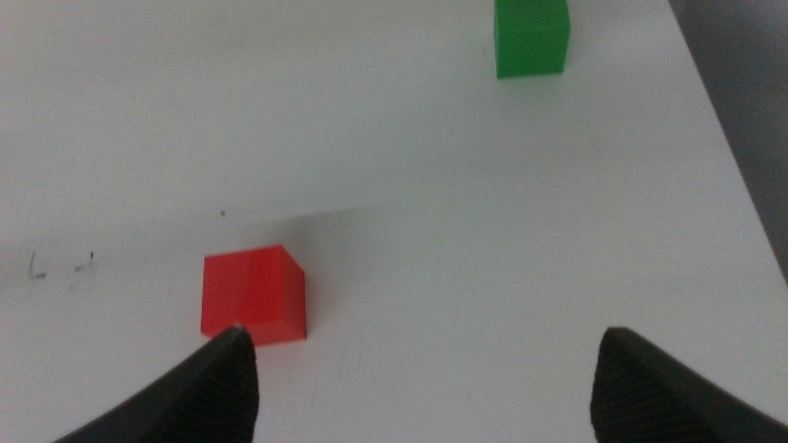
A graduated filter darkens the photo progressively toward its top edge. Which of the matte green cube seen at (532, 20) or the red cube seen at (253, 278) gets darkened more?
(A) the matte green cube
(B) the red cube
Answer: A
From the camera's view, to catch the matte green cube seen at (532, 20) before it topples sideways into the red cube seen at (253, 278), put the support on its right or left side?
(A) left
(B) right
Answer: A
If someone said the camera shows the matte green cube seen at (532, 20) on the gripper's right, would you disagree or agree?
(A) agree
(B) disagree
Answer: A
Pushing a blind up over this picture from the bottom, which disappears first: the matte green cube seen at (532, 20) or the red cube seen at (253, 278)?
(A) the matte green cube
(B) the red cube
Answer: B
